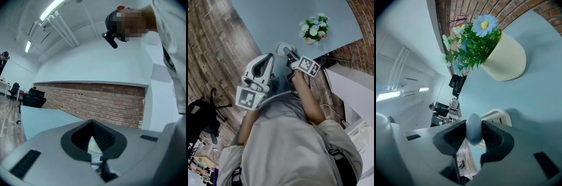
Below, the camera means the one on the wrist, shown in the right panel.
[INFO] the dish at [500, 115] distance from lens (cm): 9
[INFO] camera-nearest of point [429, 114] and the pot at [505, 60]: pot at [505, 60]
[INFO] the dish at [500, 115] / point [441, 86] distance (cm): 517
[INFO] the soap at [473, 127] camera depth (cm): 8
